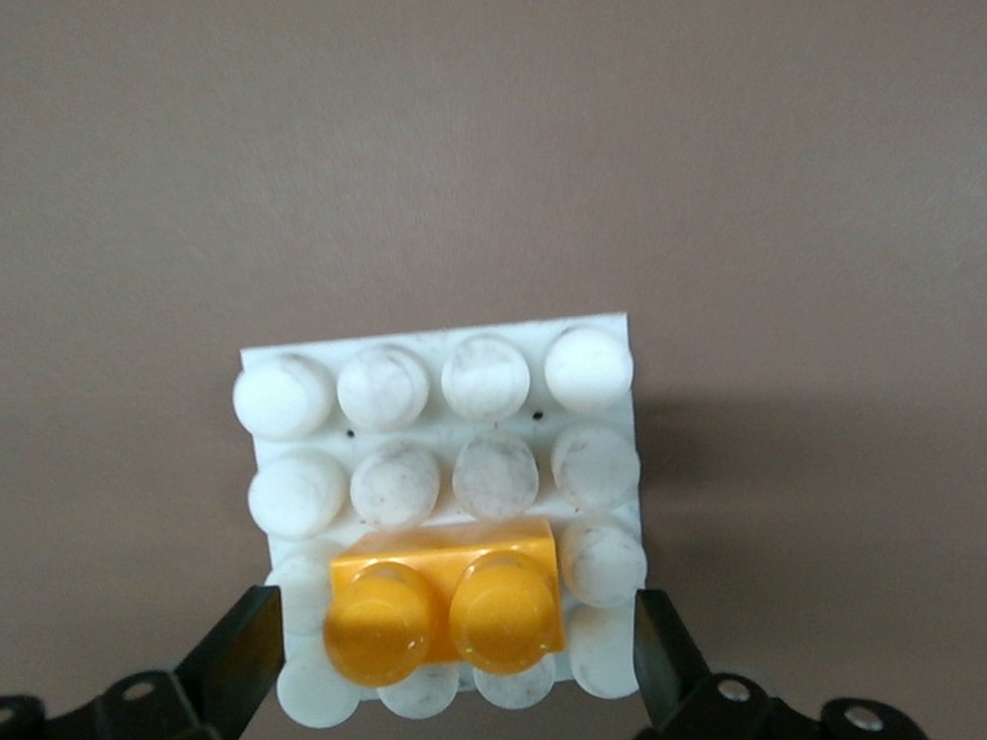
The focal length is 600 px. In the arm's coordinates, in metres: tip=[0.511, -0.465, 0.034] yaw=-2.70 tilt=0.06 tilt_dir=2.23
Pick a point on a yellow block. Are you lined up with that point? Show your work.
Yellow block: at (444, 597)
Where the gripper would land: (460, 602)
Offset right in the image ~ -0.004 m
Offset up in the image ~ 0.002 m
Image right, in the arm's axes = (cos(yaw), sin(yaw)) = (cos(-2.70), sin(-2.70)) = (-0.904, -0.427)
Image up, in the arm's axes = (-sin(yaw), cos(yaw)) = (0.427, -0.904)
Move = offset right * image right + offset up * image up = -0.004 * (-0.904, -0.427) + 0.002 * (0.427, -0.904) = (0.004, 0.000) m
New position = tip + move = (0.511, -0.465) + (0.004, 0.000) = (0.515, -0.465) m
Distance to move = sqrt(0.004**2 + 0.000**2) = 0.004 m
Lined up (within 0.02 m)? 0.004 < 0.02, so yes
